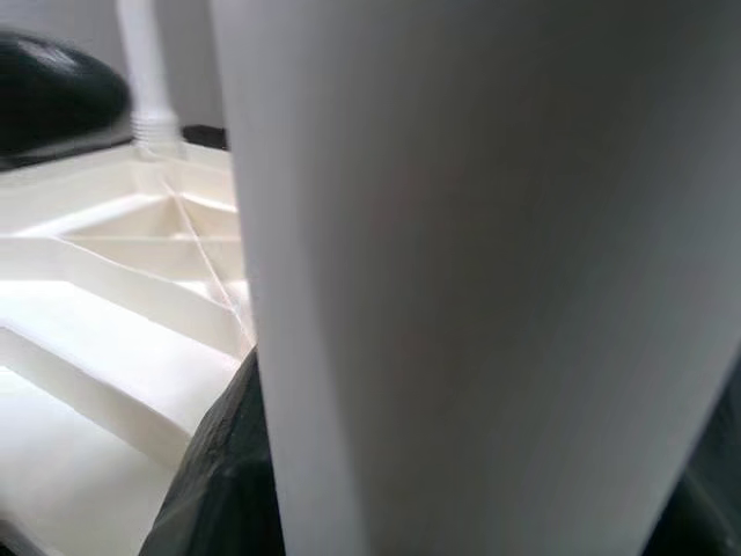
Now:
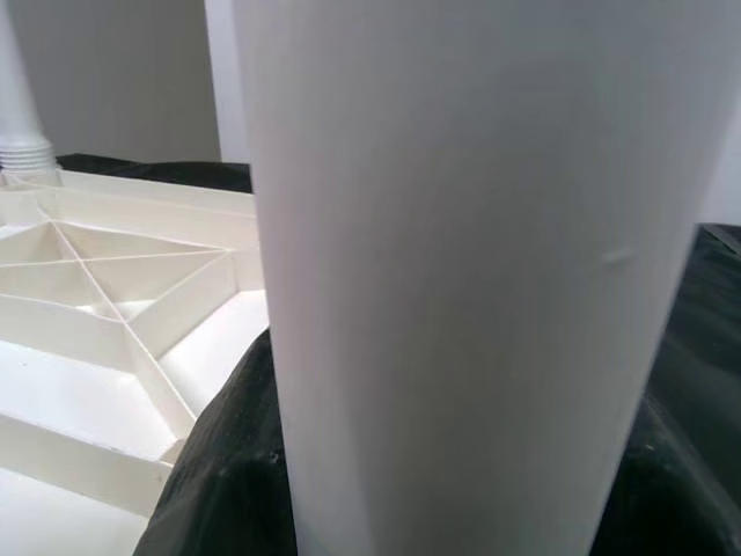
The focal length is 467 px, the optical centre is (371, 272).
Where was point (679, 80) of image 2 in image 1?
out of view
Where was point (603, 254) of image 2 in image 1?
out of view
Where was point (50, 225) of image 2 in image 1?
[172, 199]
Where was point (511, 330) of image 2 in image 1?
out of view
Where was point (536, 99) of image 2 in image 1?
out of view
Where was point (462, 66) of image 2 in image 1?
out of view
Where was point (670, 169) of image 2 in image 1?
out of view
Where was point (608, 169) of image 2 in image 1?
out of view
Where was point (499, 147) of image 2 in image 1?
out of view
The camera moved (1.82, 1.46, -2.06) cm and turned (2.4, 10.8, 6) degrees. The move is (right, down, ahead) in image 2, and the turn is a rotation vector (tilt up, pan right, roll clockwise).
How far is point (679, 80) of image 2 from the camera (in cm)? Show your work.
Match in image 1: out of view, so can't triangulate
Depth by eye ≈ 4.4 cm
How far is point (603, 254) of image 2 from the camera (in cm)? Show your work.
Match in image 1: out of view, so can't triangulate
Depth by eye ≈ 4.9 cm
